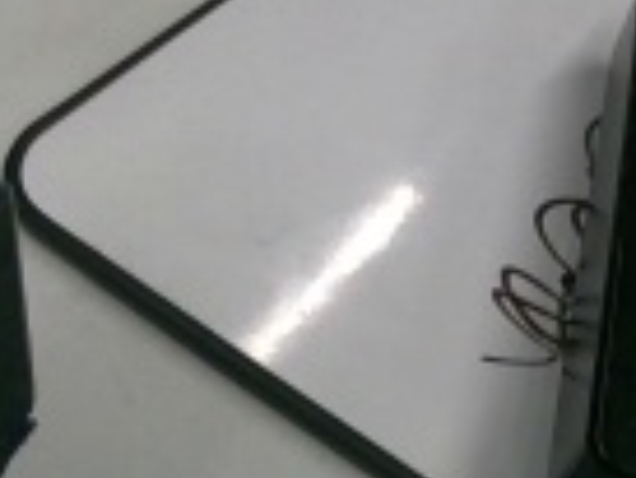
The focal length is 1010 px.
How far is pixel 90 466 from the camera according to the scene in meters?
0.17

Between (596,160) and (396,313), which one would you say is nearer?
(396,313)

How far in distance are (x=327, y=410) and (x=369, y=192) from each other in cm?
5.2

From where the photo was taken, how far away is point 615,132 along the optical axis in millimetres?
191

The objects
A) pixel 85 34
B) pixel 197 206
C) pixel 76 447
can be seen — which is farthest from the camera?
pixel 85 34

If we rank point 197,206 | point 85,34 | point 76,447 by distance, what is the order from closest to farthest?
point 76,447, point 197,206, point 85,34

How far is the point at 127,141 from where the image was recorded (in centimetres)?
21.3

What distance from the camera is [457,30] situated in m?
0.24

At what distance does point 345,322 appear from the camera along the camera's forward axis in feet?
0.62

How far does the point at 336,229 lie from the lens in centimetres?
20.1

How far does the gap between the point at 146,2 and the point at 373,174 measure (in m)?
0.08

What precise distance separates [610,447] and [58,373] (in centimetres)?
9.5

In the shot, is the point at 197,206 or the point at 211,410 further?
the point at 197,206

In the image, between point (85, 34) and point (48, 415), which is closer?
point (48, 415)

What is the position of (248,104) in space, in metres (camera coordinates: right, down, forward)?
(-0.015, -0.030, 0.222)

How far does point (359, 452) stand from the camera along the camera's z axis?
171 millimetres

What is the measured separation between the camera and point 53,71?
22.9 centimetres

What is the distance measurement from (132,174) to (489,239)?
0.07 metres

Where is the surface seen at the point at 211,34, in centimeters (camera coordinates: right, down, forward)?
(-2.5, -4.8, 23.6)

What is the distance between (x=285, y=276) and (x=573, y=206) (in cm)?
6.3

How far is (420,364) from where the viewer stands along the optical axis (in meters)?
0.18

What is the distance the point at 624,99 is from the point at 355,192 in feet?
0.19

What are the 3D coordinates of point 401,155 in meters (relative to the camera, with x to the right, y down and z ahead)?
(0.018, -0.018, 0.215)
